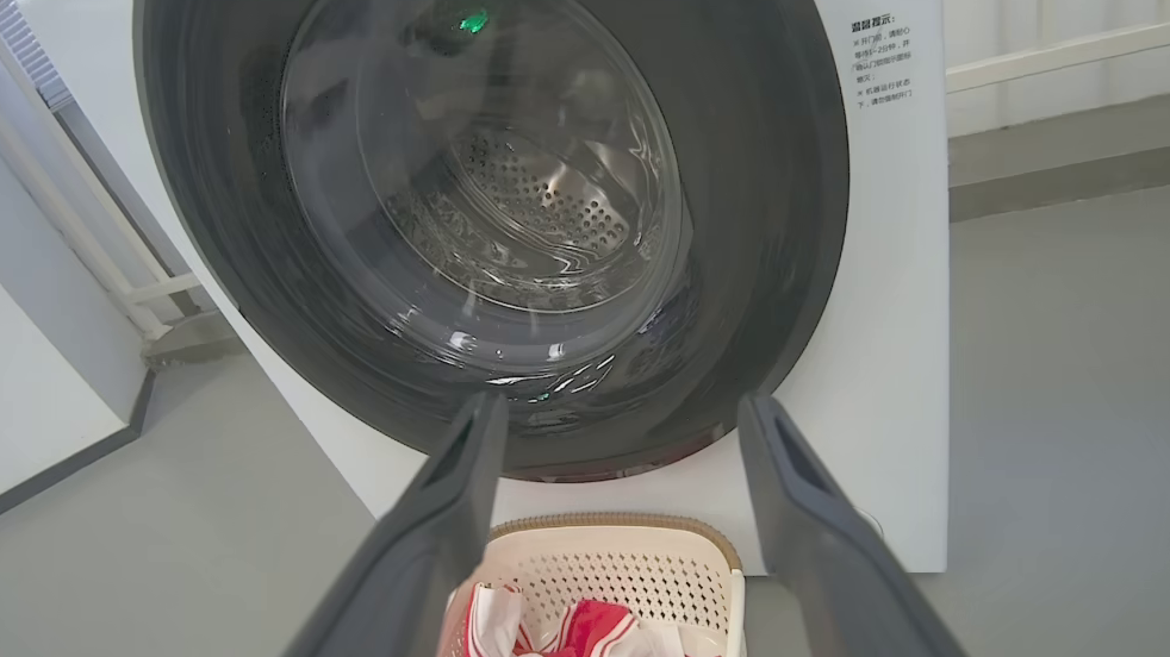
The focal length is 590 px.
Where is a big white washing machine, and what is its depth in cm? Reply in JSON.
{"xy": [533, 117], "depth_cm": 40.4}
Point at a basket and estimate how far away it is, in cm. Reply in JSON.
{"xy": [654, 563], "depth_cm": 54.3}
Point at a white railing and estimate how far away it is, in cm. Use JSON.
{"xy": [135, 295], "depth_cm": 166.0}
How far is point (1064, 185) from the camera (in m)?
0.984
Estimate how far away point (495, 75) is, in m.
0.390
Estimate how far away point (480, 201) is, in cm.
45.3
